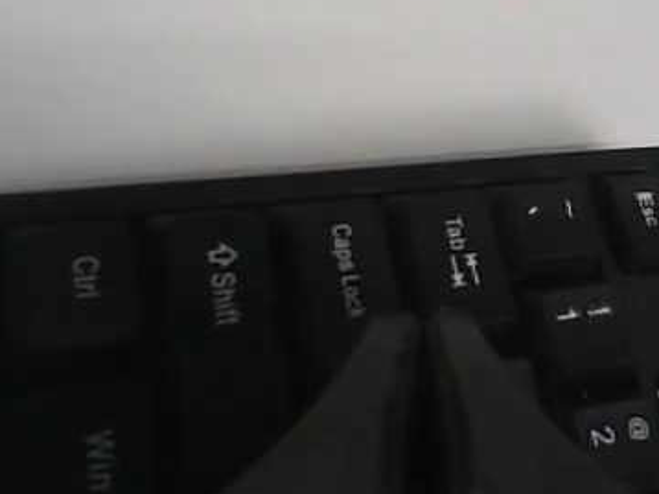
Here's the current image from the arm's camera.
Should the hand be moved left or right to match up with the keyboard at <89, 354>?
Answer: left
